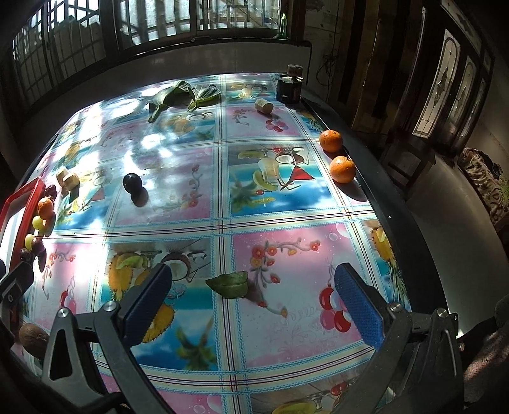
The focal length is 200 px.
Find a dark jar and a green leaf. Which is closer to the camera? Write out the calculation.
Dark jar: at (288, 88), depth ≈ 36.8 cm
Green leaf: at (227, 283), depth ≈ 16.3 cm
Depths: 16.3 < 36.8
Closer: green leaf
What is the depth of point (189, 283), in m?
0.164
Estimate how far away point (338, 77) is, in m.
1.102
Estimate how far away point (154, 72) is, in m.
0.950
